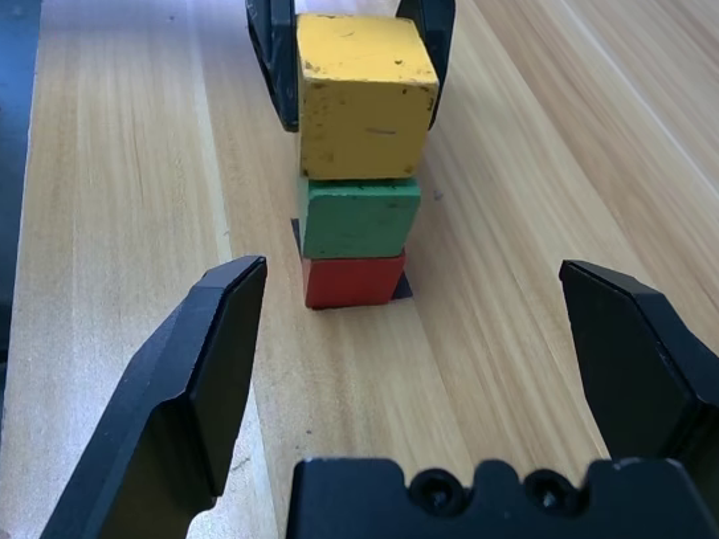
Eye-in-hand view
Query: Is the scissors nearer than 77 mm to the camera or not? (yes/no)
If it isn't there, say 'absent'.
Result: absent
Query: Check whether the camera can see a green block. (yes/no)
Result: yes
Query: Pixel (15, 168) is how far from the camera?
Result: 1208 mm.
